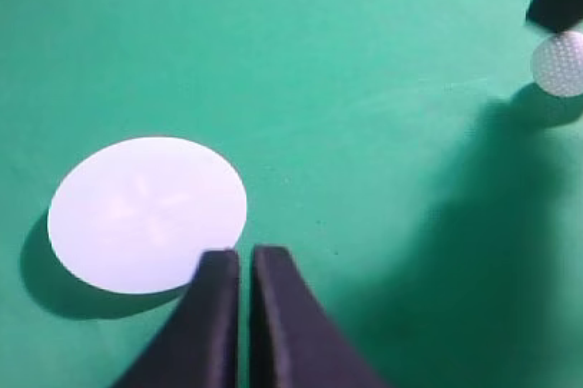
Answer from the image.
Give me the width of the white round plate, please. Give it in meters. A rough figure will do. Answer in JSON.
=> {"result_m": 0.12}
I want to know how far the white round plate is from the camera. Give it in meters. A rough figure will do. Answer in JSON.
=> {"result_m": 0.42}
What is the depth value of the ball at (567, 62) in meters? A rough figure will do. Answer in JSON.
=> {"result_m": 0.42}
